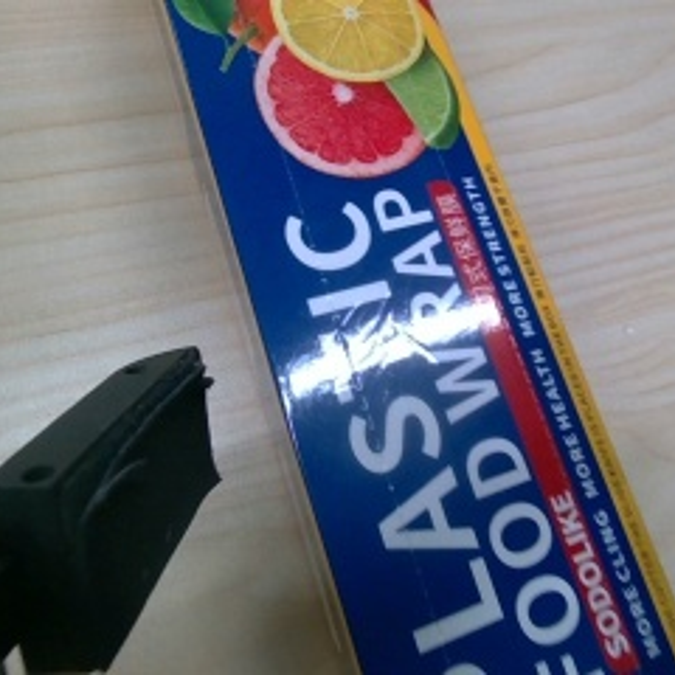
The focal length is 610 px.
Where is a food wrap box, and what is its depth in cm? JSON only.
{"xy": [499, 580], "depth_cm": 9.0}
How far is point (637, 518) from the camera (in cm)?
9.9
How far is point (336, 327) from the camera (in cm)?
9.6
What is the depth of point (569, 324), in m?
0.167
